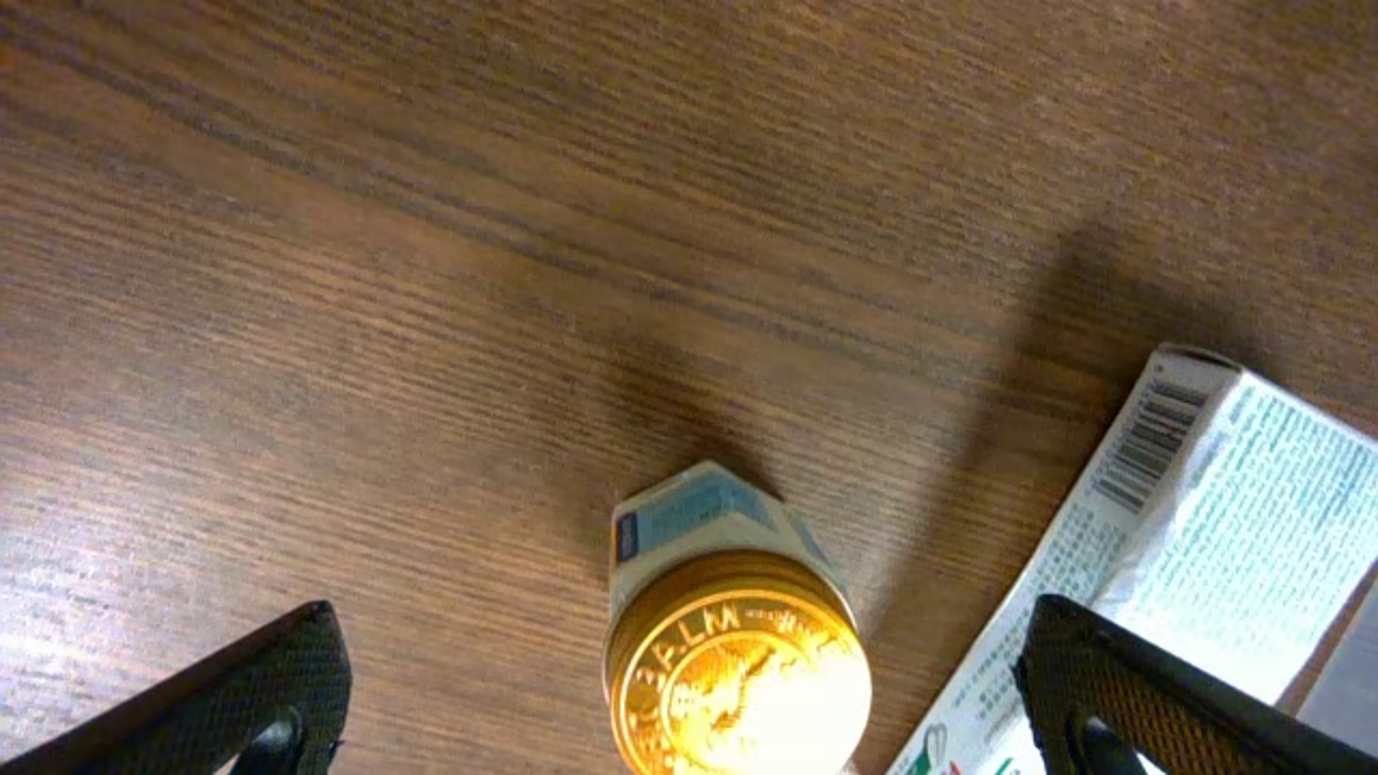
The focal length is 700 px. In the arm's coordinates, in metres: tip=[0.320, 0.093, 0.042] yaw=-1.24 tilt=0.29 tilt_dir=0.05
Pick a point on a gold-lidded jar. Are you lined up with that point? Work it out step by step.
Gold-lidded jar: at (739, 668)
Going straight down, the gripper lands at: (683, 629)
Gap right in the picture ≈ 0.008 m
Gap up in the picture ≈ -0.006 m
Picture right, in the arm's axes = (cos(yaw), sin(yaw)) = (cos(-1.24), sin(-1.24)) = (0.325, -0.946)
Picture up, in the arm's axes = (-sin(yaw), cos(yaw)) = (0.946, 0.325)
Move = gap right × picture right + gap up × picture up = 0.008 × (0.325, -0.946) + (-0.006) × (0.946, 0.325) = (-0.003, -0.010) m
Target = tip + move = (0.320, 0.093) + (-0.003, -0.010) = (0.317, 0.083) m
Length of the move = √((-0.003)² + (-0.010)²) = 0.010 m
Lined up (within 0.02 m)? 0.010 < 0.02, so yes
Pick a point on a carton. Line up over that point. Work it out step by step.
Carton: at (1174, 582)
Going straight down, the gripper lands at: (683, 629)
Gap right in the picture ≈ 0.092 m
Gap up in the picture ≈ -0.007 m, after correcting for the viewing angle (in raw pixels, the point is above the landing spot)
Picture right, in the arm's axes = (cos(yaw), sin(yaw)) = (cos(-1.24), sin(-1.24)) = (0.325, -0.946)
Picture up, in the arm's axes = (-sin(yaw), cos(yaw)) = (0.946, 0.325)
Move = gap right × picture right + gap up × picture up = 0.092 × (0.325, -0.946) + (-0.007) × (0.946, 0.325) = (0.023, -0.089) m
Target = tip + move = (0.320, 0.093) + (0.023, -0.089) = (0.343, 0.004) m
Length of the move = √(0.023² + (-0.089)²) = 0.092 m
Already lined up (within 0.02 m)? 0.092 ≥ 0.02, so no
